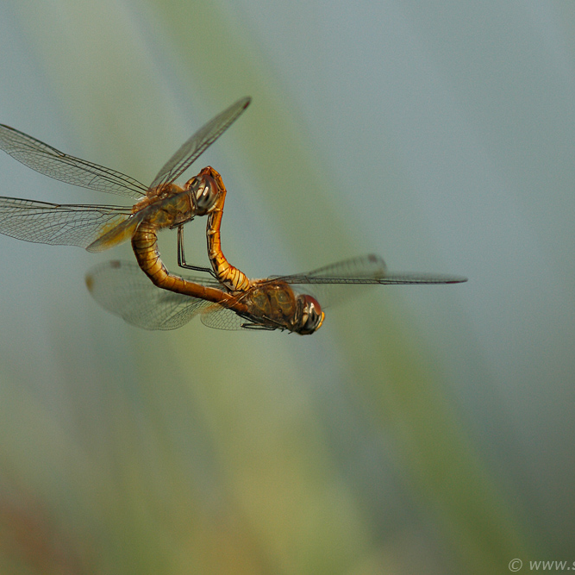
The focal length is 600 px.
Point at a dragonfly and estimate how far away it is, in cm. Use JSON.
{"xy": [243, 303], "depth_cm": 12.3}
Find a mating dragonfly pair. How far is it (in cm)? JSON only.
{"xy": [141, 227], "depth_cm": 11.0}
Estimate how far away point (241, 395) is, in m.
0.160
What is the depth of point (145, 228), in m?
0.110
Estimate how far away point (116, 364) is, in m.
0.160
